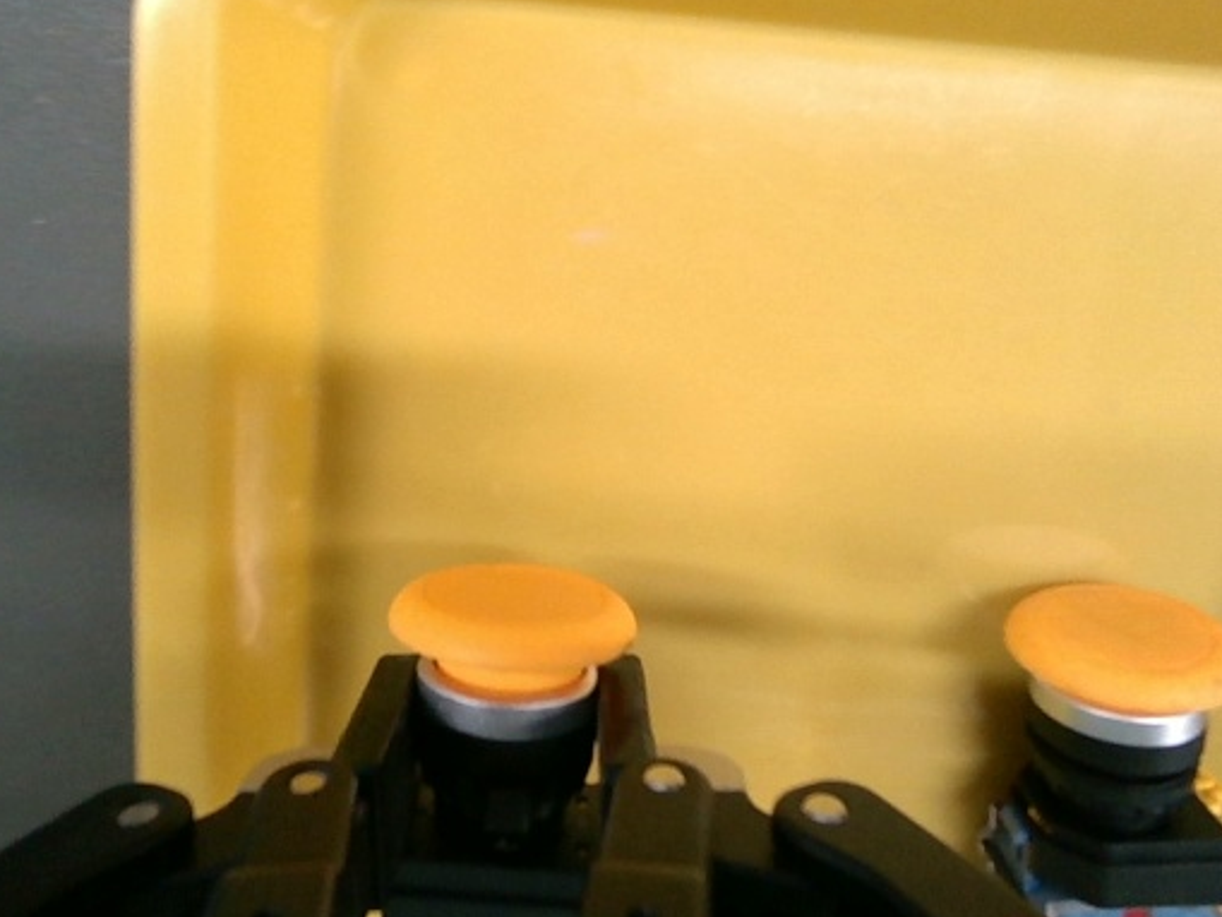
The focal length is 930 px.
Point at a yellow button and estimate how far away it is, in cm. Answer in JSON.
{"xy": [507, 630], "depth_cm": 13.8}
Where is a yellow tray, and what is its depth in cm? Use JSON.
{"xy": [774, 229], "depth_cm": 17.9}
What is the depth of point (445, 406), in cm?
18.9
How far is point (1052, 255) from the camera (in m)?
0.177
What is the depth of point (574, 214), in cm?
18.0
